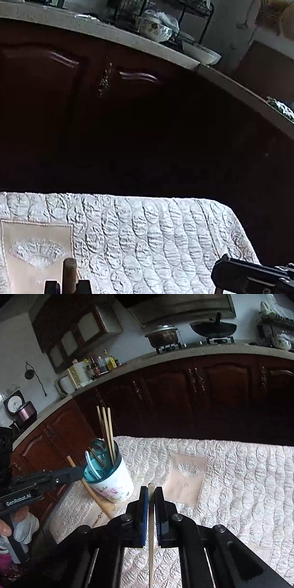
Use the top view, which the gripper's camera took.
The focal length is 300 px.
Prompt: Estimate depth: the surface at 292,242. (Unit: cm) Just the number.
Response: 79

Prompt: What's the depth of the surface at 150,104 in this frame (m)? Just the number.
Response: 1.13

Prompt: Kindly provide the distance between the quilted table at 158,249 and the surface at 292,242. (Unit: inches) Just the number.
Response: 22

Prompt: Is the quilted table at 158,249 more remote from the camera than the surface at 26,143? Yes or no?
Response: No

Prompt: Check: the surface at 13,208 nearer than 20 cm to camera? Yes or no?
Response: No

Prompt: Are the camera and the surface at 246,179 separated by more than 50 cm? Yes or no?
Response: Yes

